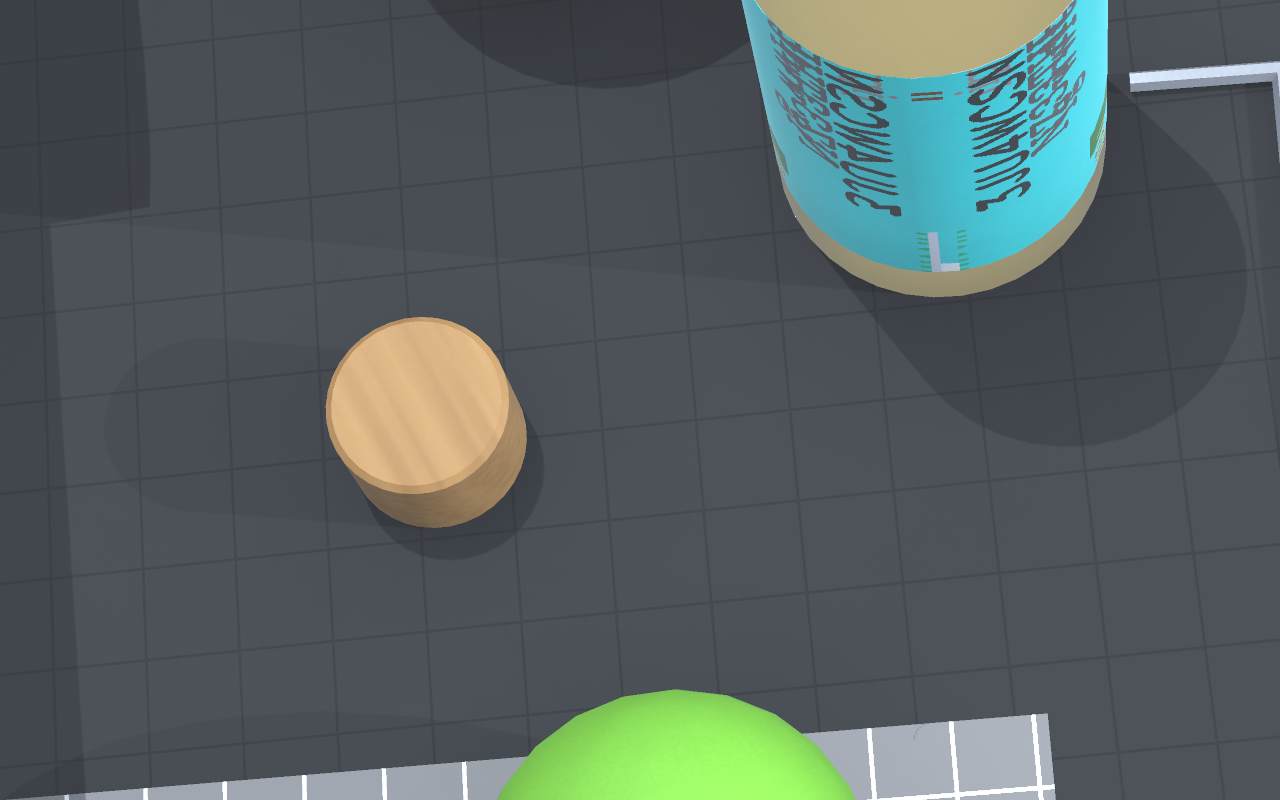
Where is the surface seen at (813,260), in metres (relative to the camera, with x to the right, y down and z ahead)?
(0.034, -0.027, 0.741)

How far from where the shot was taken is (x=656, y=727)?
65.5 cm

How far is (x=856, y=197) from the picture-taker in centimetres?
69.3

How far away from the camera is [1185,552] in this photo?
715 mm

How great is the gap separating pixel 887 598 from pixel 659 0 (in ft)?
0.438

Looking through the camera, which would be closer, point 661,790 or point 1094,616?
point 661,790

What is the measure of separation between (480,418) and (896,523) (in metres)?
0.083

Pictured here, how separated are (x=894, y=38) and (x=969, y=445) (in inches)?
5.23

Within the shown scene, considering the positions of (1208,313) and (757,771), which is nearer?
(757,771)

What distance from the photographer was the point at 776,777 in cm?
65.1

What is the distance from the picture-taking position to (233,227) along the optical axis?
0.757 metres

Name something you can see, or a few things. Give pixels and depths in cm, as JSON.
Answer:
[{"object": "cylinder", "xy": [426, 422], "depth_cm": 71.2}]

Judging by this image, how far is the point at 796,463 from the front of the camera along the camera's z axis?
2.392 feet

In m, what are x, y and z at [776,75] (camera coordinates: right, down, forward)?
(0.024, -0.057, 0.662)

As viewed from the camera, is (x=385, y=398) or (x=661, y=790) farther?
(x=385, y=398)

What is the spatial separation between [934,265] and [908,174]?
4.8cm

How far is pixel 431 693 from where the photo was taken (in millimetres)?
724

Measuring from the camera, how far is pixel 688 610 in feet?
2.371
